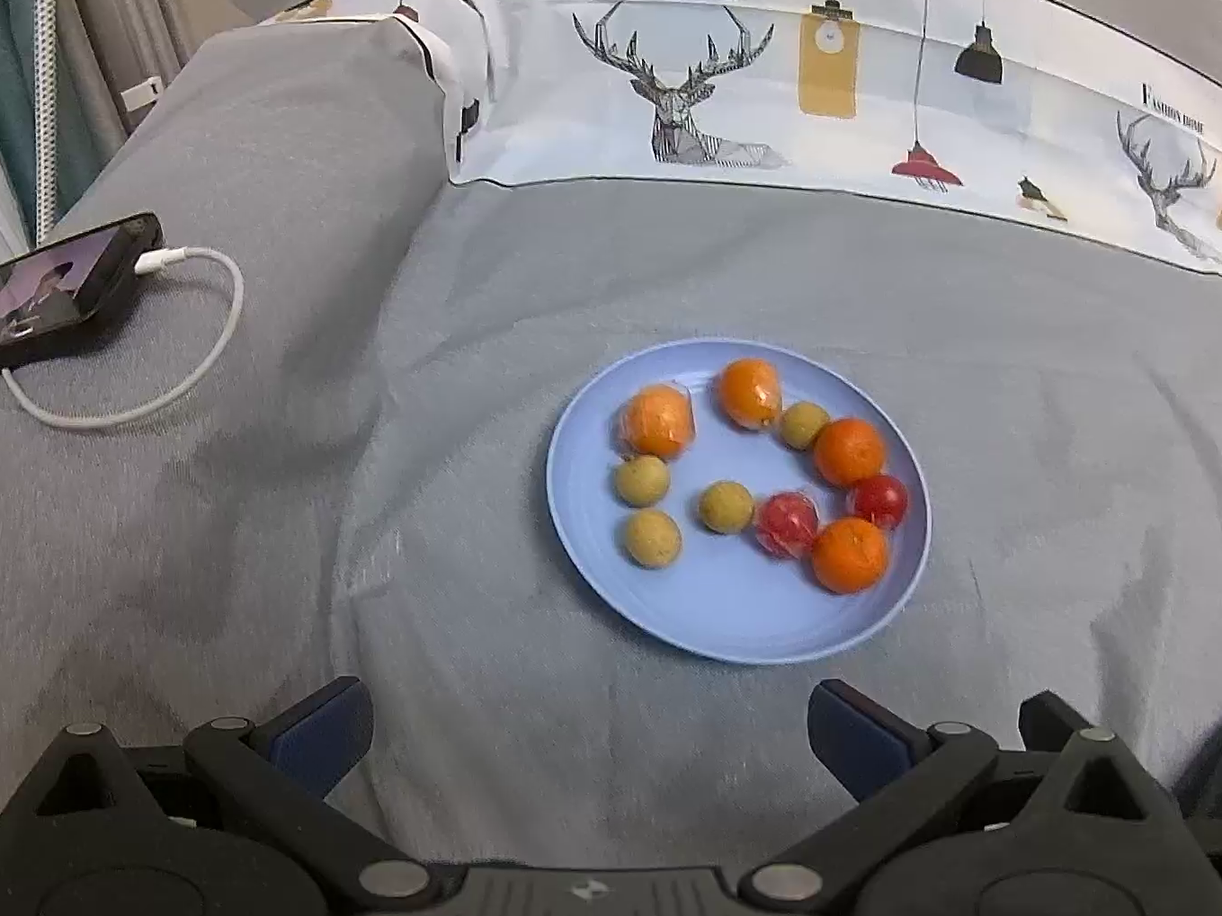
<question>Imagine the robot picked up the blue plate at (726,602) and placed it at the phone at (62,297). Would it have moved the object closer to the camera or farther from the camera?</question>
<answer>Closer</answer>
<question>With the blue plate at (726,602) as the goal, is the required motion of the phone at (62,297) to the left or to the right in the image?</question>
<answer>Right</answer>
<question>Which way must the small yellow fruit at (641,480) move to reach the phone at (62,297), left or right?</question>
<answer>Left</answer>
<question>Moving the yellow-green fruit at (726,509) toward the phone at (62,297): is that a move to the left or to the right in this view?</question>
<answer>Left</answer>
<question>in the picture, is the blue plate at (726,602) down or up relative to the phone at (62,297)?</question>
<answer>Down</answer>
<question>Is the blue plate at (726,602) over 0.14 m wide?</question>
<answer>Yes</answer>
